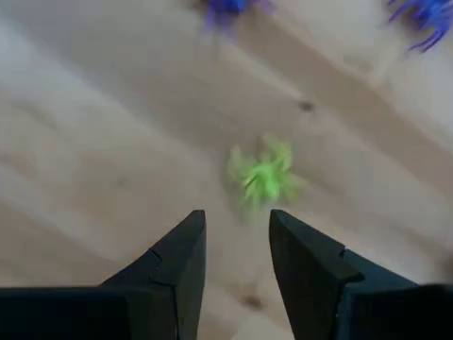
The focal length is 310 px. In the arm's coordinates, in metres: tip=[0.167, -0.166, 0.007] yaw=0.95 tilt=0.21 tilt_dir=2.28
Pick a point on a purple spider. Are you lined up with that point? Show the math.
Purple spider: pixel (435, 18)
Spot straight below the gripper: (234, 204)
Offset right in the image: about 0.083 m
Offset up in the image: about 0.079 m
Image right, in the arm's axes = (cos(yaw), sin(yaw)) = (cos(0.95), sin(0.95)) = (0.582, 0.813)
Image up, in the arm's axes = (-sin(yaw), cos(yaw)) = (-0.813, 0.582)
Move = offset right * image right + offset up * image up = 0.083 * (0.582, 0.813) + 0.079 * (-0.813, 0.582) = (-0.016, 0.113) m
Target = tip + move = (0.167, -0.166) + (-0.016, 0.113) = (0.151, -0.053) m
Distance to move = sqrt((-0.016)^2 + 0.113^2) = 0.114 m
Lined up (within 0.02 m)? 0.114 >= 0.02, so no
